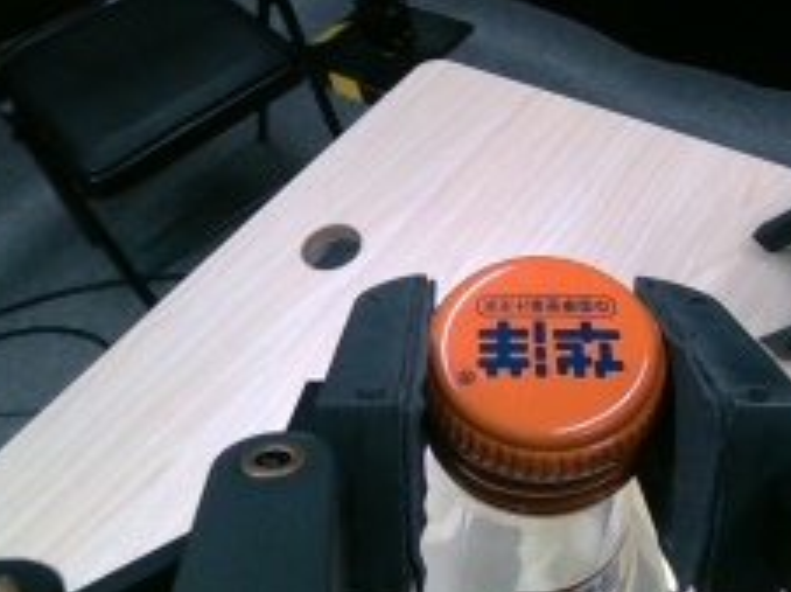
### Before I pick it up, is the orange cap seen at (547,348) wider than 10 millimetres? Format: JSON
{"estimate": true}

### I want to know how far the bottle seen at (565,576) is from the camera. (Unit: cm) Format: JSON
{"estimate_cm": 9.8}

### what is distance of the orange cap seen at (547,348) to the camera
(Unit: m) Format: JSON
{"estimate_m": 0.090}

